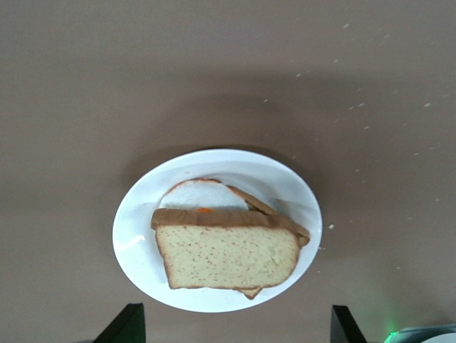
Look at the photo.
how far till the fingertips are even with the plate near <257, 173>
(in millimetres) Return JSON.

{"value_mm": 164}

